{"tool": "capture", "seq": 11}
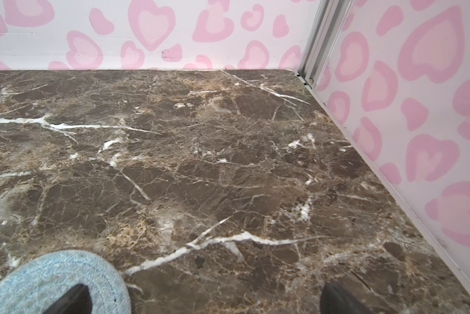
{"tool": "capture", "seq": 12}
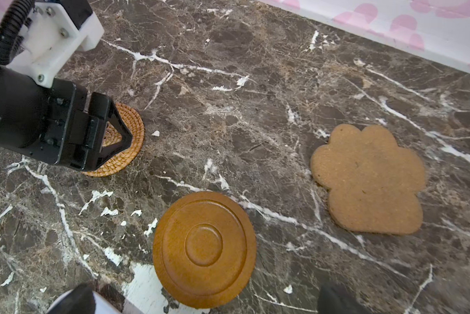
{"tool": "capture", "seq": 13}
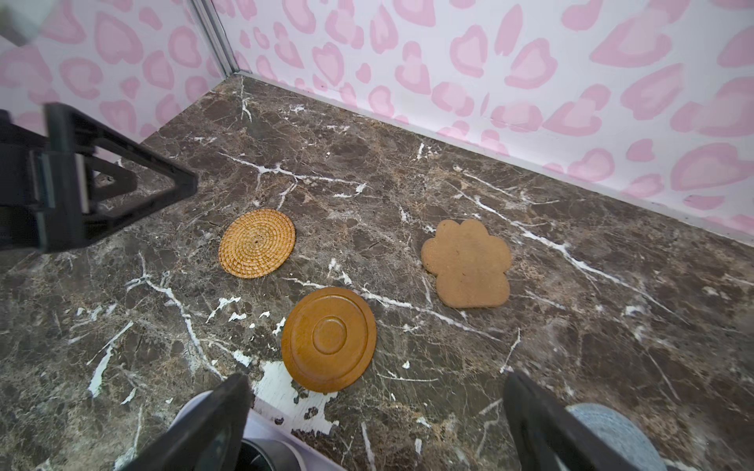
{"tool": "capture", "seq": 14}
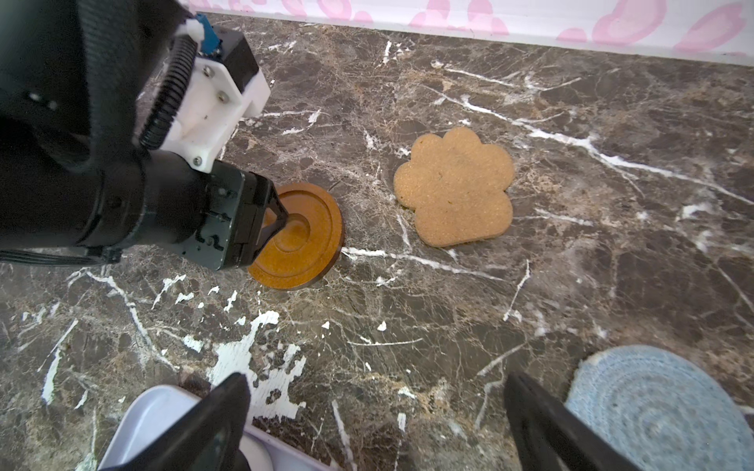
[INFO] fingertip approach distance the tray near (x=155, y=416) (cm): 8.4
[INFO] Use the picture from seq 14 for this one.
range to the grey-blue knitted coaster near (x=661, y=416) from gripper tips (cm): 22.4
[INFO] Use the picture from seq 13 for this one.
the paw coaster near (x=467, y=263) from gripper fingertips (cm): 28.4
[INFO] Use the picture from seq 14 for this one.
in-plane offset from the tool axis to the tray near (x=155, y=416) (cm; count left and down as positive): [+19.5, +15.6]
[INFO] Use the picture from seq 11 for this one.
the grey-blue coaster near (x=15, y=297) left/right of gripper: left
